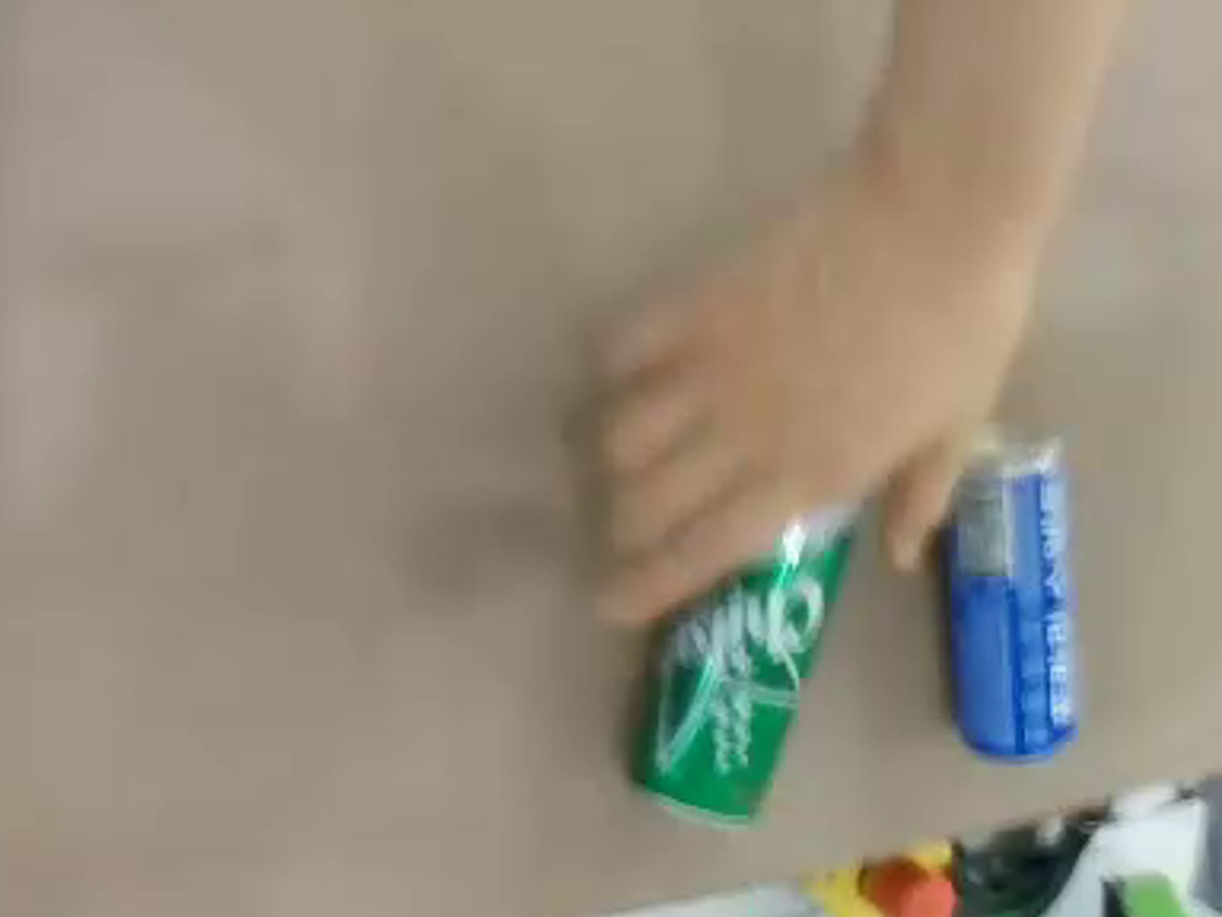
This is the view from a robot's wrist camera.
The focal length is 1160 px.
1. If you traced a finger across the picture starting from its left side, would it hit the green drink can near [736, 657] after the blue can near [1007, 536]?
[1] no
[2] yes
1
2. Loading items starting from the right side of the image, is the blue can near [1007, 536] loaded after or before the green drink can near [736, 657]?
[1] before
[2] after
1
